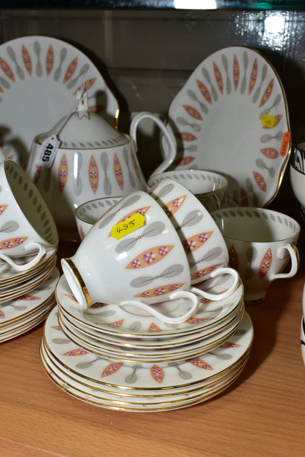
* **length of the teapot lid:** 103 mm
* **the large serving plate near <233, 124>_width:** 200 mm
* **the paper auction tag near <48, 151> width (real):** 18 mm
* **the paper auction tag near <48, 151> span:** 38 mm
* **the stack of saucer near <146, 351> size along longest axis:** 184 mm
